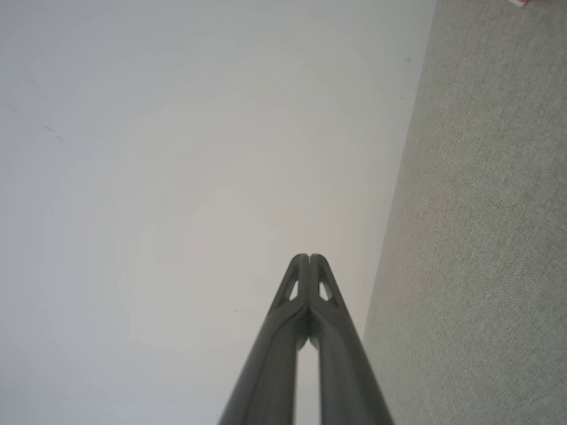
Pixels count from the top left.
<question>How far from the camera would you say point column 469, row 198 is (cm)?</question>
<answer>About 19.1 cm</answer>
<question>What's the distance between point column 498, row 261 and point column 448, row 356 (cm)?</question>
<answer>About 9.4 cm</answer>
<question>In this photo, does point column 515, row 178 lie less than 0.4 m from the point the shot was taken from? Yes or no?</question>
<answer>Yes</answer>
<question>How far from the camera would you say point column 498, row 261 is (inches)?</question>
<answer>About 6.3 in</answer>
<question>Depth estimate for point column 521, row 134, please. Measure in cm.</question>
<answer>About 14.9 cm</answer>
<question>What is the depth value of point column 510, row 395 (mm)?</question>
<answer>About 146 mm</answer>
